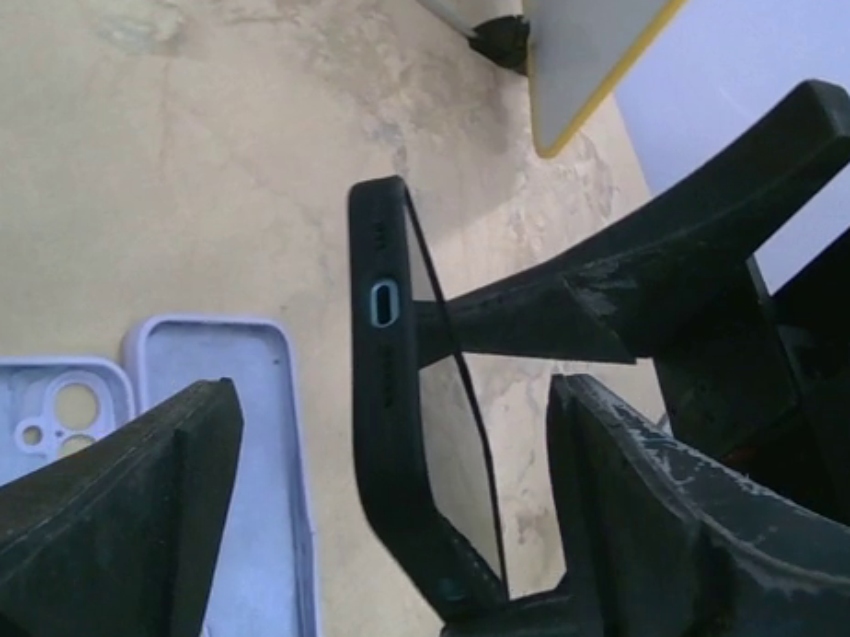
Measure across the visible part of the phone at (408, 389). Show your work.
Physical size ≈ 9.3 cm
Endpoints: (367, 183), (454, 618)
Apparent size = sqrt((454 - 367)^2 + (618 - 183)^2) = 444 px
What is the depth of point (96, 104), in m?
0.30
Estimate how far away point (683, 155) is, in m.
0.74
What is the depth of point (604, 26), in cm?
43.7
